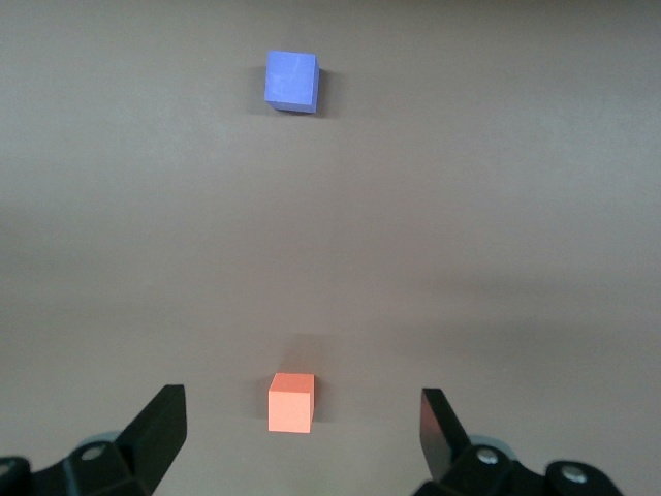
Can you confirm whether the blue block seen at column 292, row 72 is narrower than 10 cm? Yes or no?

Yes.

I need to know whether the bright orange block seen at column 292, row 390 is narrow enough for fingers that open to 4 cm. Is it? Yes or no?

No.

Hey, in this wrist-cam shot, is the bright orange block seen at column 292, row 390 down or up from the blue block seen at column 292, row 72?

Down.

